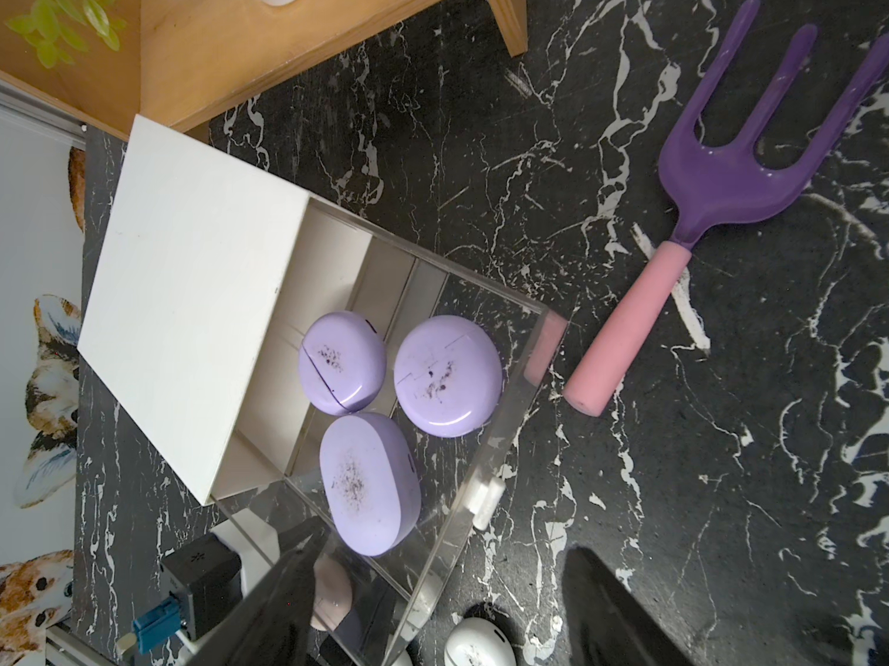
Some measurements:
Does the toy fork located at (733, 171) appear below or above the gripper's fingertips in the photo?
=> Above.
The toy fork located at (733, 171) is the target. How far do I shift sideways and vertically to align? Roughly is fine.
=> Right by 16 centimeters, then up by 7 centimeters.
